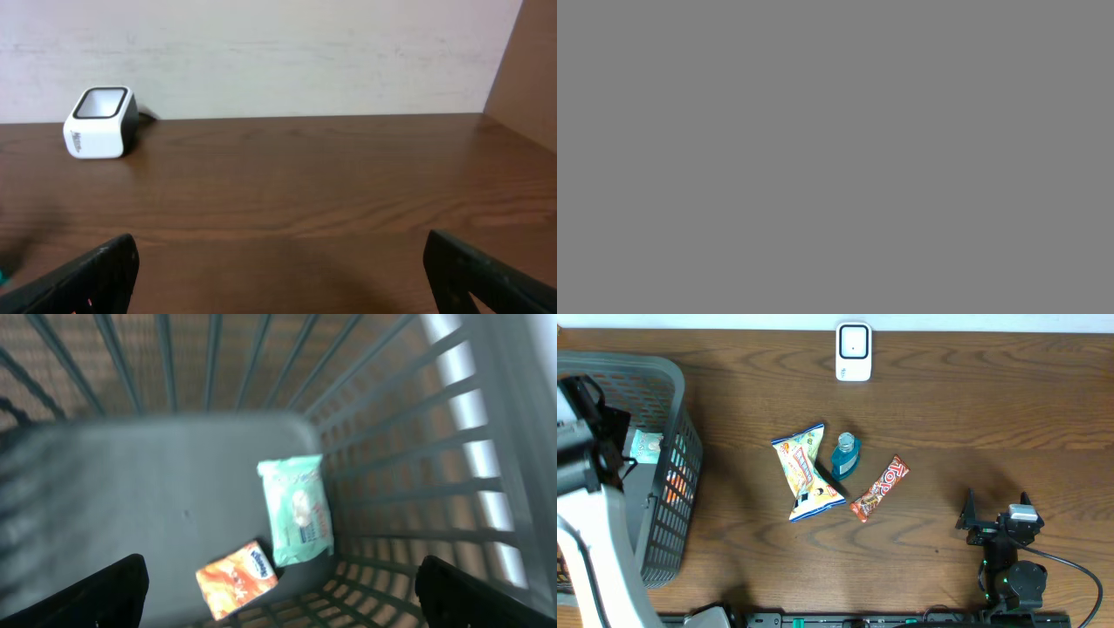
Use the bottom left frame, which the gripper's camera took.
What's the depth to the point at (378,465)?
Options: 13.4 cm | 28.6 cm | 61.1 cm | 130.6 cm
28.6 cm
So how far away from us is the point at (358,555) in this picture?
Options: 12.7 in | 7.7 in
12.7 in
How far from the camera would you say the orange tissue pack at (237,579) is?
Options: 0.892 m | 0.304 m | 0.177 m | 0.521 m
0.304 m
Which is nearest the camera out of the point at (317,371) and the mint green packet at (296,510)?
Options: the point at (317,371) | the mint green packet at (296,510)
the point at (317,371)
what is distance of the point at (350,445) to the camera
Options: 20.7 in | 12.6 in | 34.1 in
12.6 in
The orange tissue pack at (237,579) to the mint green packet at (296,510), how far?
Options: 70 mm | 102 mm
102 mm
